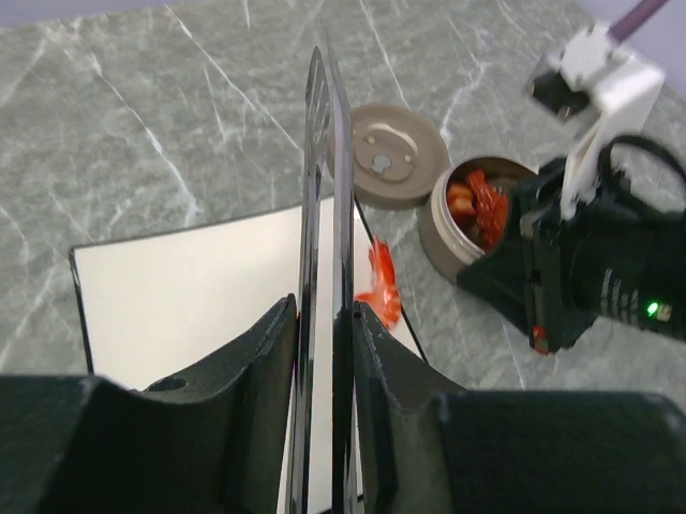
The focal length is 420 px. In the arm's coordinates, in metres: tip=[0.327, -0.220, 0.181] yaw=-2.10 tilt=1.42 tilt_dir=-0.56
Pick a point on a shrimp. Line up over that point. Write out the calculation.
Shrimp: pixel (382, 299)
Spot straight below the gripper: (288, 403)
Offset right in the picture ≈ 0.062 m
Offset up in the picture ≈ 0.072 m
Picture right, in the arm's axes = (cos(yaw), sin(yaw)) = (cos(-2.10), sin(-2.10)) = (-0.505, -0.863)
Picture up, in the arm's axes = (-sin(yaw), cos(yaw)) = (0.863, -0.505)
Move = offset right * picture right + offset up * picture up = 0.062 * (-0.505, -0.863) + 0.072 * (0.863, -0.505) = (0.031, -0.090) m
Target = tip + move = (0.327, -0.220) + (0.031, -0.090) = (0.358, -0.310) m
Length of the move = sqrt(0.031^2 + (-0.090)^2) = 0.095 m
Lined up already (within 0.02 m)? 0.095 >= 0.02, so no
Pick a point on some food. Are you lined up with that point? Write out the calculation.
Food: pixel (482, 220)
Spot straight below the gripper: (288, 403)
Offset right in the picture ≈ 0.145 m
Offset up in the picture ≈ 0.144 m
Picture right, in the arm's axes = (cos(yaw), sin(yaw)) = (cos(-2.10), sin(-2.10)) = (-0.505, -0.863)
Picture up, in the arm's axes = (-sin(yaw), cos(yaw)) = (0.863, -0.505)
Move = offset right * picture right + offset up * picture up = 0.145 * (-0.505, -0.863) + 0.144 * (0.863, -0.505) = (0.051, -0.198) m
Target = tip + move = (0.327, -0.220) + (0.051, -0.198) = (0.378, -0.418) m
Length of the move = sqrt(0.051^2 + (-0.198)^2) = 0.204 m
Lined up (within 0.02 m)? 0.204 >= 0.02, so no
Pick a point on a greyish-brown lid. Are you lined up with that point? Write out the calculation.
Greyish-brown lid: pixel (401, 155)
Spot straight below the gripper: (288, 403)
Offset right in the picture ≈ 0.087 m
Offset up in the picture ≈ 0.222 m
Picture right, in the arm's axes = (cos(yaw), sin(yaw)) = (cos(-2.10), sin(-2.10)) = (-0.505, -0.863)
Picture up, in the arm's axes = (-sin(yaw), cos(yaw)) = (0.863, -0.505)
Move = offset right * picture right + offset up * picture up = 0.087 * (-0.505, -0.863) + 0.222 * (0.863, -0.505) = (0.148, -0.187) m
Target = tip + move = (0.327, -0.220) + (0.148, -0.187) = (0.475, -0.407) m
Length of the move = sqrt(0.148^2 + (-0.187)^2) = 0.238 m
Lined up (within 0.02 m)? 0.238 >= 0.02, so no
